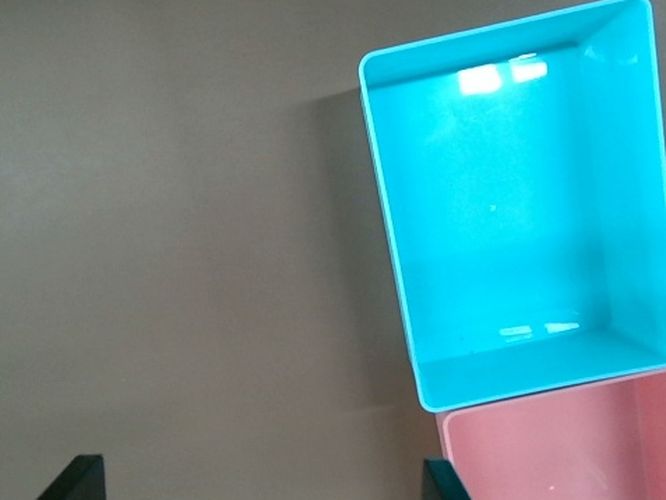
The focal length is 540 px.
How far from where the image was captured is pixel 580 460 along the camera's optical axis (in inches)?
23.70

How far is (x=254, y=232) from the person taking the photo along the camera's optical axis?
563 mm

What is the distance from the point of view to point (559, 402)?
23.39 inches

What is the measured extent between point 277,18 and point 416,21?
138mm

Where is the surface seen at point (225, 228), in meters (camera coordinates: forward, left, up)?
(0.561, 0.113, 0.022)

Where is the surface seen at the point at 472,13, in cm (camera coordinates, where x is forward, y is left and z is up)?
(54.9, -13.7, 23.3)

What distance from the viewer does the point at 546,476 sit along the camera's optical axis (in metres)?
0.603

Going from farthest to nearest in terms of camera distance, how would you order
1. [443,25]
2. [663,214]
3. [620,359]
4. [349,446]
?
[349,446]
[443,25]
[620,359]
[663,214]

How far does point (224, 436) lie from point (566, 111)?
0.496 meters

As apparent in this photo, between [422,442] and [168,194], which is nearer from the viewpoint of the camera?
[168,194]

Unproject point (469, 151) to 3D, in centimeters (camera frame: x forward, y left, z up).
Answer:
(56.3, -13.8, 10.0)

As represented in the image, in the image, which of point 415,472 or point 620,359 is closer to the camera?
point 620,359

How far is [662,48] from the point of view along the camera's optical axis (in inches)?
22.05

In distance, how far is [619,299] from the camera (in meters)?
0.566

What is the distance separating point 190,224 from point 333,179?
155 millimetres

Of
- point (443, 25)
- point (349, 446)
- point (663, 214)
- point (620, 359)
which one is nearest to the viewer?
point (663, 214)

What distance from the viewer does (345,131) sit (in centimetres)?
55.6

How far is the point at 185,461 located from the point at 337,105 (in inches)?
16.49

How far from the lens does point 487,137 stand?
0.562m

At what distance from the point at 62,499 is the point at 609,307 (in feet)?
1.924

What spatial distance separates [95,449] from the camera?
578 millimetres

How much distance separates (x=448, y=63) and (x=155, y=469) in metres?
0.528
